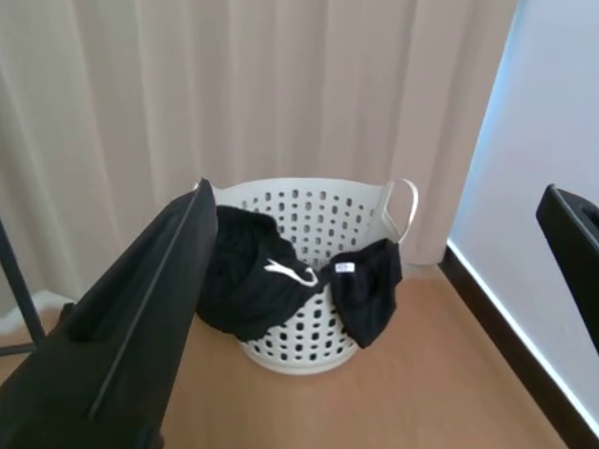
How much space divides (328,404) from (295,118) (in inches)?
25.13

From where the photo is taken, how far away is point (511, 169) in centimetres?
101.8

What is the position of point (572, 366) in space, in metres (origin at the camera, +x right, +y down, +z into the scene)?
(0.570, 0.297, 0.876)

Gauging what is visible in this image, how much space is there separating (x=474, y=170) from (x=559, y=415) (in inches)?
24.37

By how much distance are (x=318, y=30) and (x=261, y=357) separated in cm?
70.8

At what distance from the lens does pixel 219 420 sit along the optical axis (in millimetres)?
932

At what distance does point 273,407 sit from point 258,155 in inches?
22.00

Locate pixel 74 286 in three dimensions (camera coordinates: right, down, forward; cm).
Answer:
(-53.1, 14.9, 112.1)

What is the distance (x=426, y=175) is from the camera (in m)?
1.158

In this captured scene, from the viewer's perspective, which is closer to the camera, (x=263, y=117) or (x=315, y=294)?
(x=315, y=294)

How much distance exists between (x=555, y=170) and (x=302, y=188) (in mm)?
585

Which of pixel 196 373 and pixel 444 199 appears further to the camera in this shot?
pixel 444 199

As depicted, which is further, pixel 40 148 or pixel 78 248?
pixel 78 248

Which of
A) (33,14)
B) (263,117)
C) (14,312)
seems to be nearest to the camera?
(33,14)

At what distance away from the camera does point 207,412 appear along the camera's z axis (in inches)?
37.26

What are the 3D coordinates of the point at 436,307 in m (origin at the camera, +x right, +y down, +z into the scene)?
(0.389, 0.235, 1.233)

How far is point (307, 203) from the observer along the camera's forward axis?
1.157m

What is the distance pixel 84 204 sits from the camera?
1047 mm

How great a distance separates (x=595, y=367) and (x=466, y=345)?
340 millimetres

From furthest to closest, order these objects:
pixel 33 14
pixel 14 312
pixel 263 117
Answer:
pixel 14 312 → pixel 263 117 → pixel 33 14

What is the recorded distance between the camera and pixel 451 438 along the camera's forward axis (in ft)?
2.968

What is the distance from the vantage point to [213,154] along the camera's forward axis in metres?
1.030

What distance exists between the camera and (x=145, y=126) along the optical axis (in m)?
0.930
